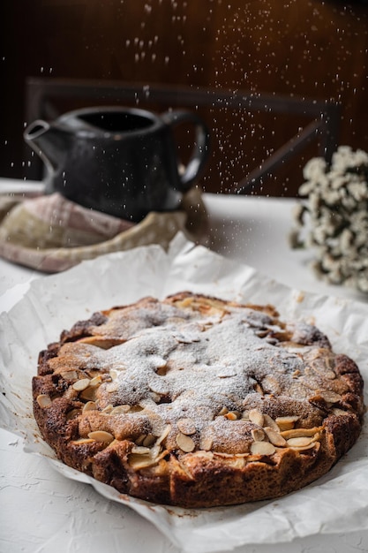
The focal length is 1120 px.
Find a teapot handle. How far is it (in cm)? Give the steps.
Pixel: (198, 146)
Endpoints: (184, 109), (196, 178)
Apparent size = √((196 − 184)² + (178 − 109)²) = 70 px
Real size ≈ 7.8 cm
Distance = focal length × real size / apparent size = 1120 × 7.8 / 70 = 124.8 cm
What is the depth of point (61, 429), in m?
0.923
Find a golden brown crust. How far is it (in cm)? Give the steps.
Pixel: (197, 401)
Endpoints: (33, 390), (361, 412)
Apparent size = √((361 − 33)² + (412 − 390)²) = 329 px
Real size ≈ 28.0 cm
Distance = focal length × real size / apparent size = 1120 × 28.0 / 329 = 95.3 cm
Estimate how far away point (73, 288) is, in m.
1.143
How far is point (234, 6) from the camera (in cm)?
97.0
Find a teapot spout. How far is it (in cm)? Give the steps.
Pixel: (47, 142)
Endpoints: (33, 122), (62, 162)
Apparent size = √((62 − 33)² + (162 − 122)²) = 49 px
Real size ≈ 5.5 cm
Distance = focal length × real size / apparent size = 1120 × 5.5 / 49 = 125.7 cm
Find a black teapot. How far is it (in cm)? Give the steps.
Pixel: (117, 159)
Endpoints: (26, 141), (204, 166)
Apparent size = √((204 − 26)² + (166 − 141)²) = 180 px
Real size ≈ 19.7 cm
Distance = focal length × real size / apparent size = 1120 × 19.7 / 180 = 122.6 cm
